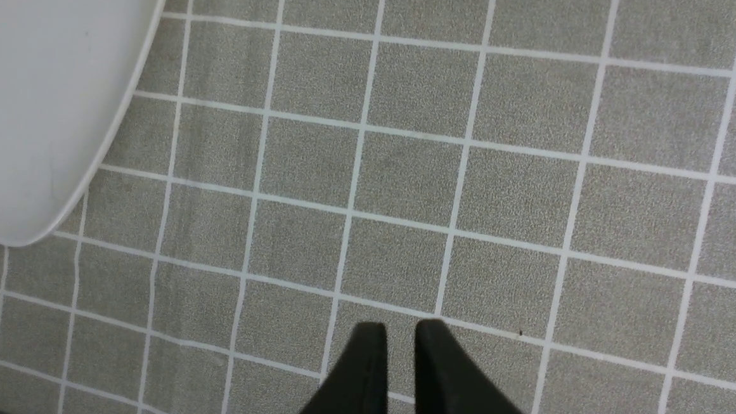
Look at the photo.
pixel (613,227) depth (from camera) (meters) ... 0.24
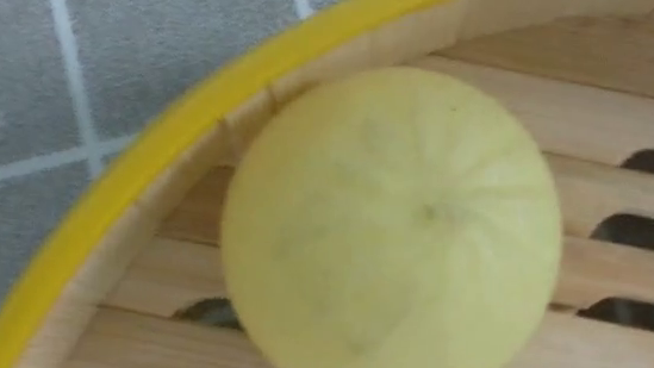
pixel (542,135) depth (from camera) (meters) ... 0.20
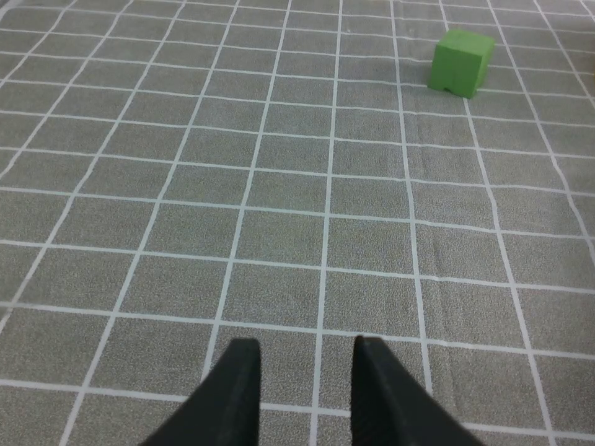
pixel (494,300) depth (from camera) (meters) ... 0.28
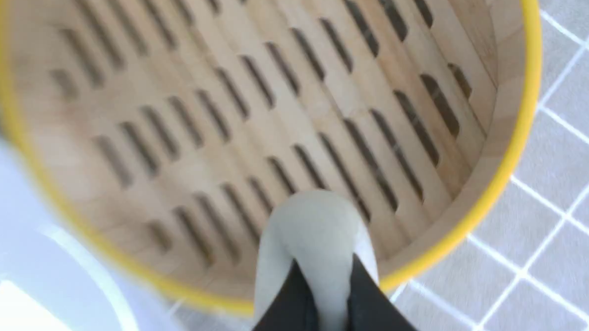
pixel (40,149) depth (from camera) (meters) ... 0.20
